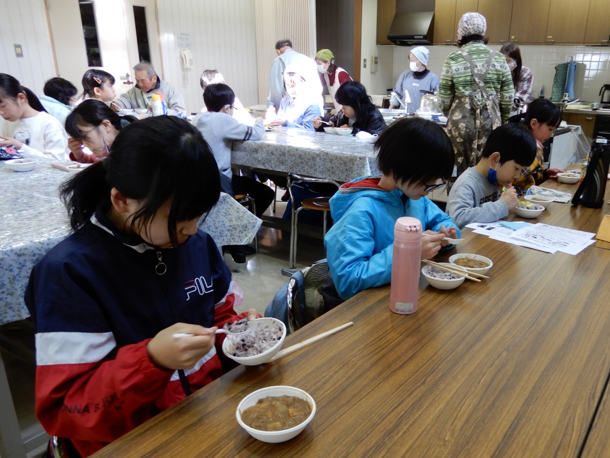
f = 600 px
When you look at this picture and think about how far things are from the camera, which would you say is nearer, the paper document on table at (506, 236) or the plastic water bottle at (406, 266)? The plastic water bottle
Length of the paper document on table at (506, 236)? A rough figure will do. 0.30 m
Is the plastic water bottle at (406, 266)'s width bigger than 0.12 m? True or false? False
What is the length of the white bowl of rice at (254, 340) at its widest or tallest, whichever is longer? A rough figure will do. 0.12 m
